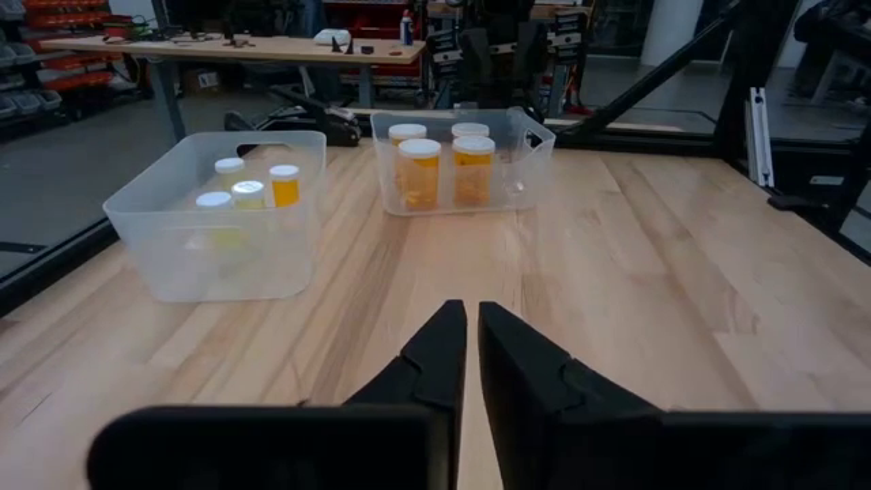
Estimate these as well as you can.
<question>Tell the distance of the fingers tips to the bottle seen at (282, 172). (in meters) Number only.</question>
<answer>0.36</answer>
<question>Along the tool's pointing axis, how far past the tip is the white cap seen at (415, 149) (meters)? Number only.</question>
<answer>0.38</answer>
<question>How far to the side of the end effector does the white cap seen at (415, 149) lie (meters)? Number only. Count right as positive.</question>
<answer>-0.04</answer>
